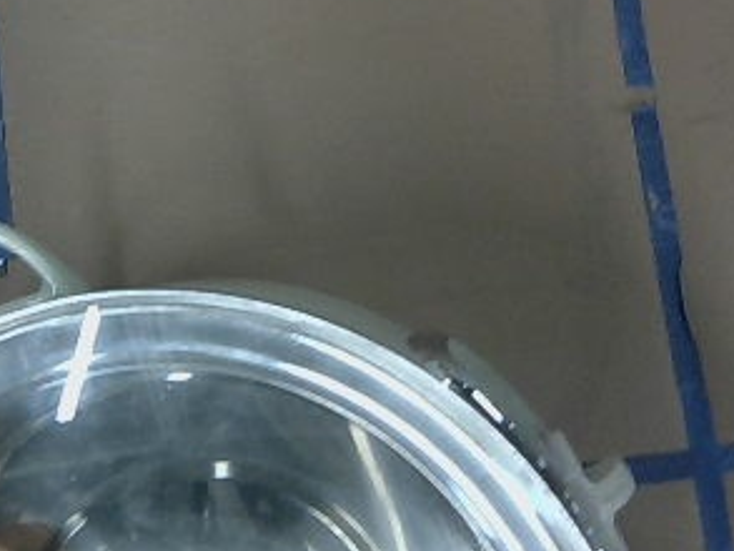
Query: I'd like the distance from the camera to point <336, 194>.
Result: It's 42.7 cm away.
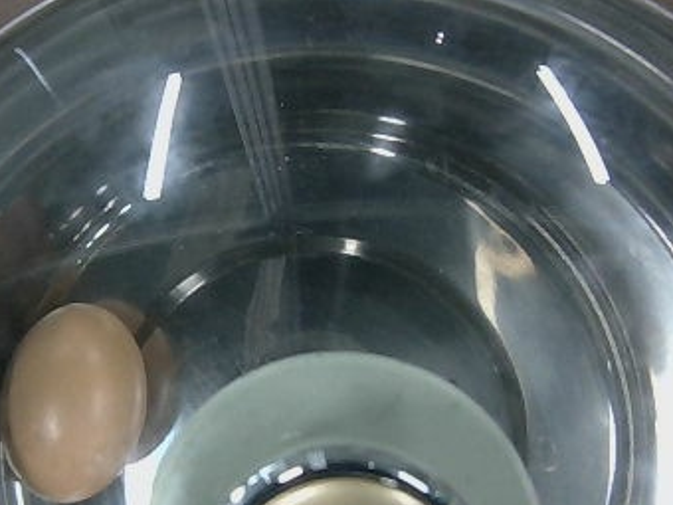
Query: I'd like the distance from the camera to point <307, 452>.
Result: It's 13.9 cm away.
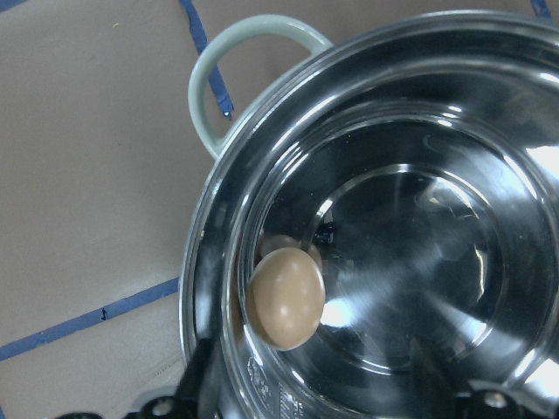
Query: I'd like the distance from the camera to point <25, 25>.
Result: It's 29.3 cm away.
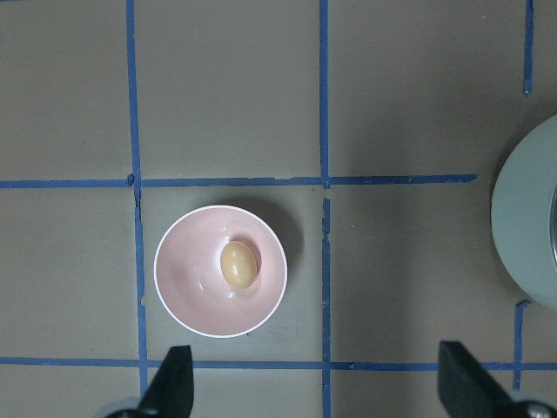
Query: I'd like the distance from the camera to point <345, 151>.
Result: It's 50.0 cm away.
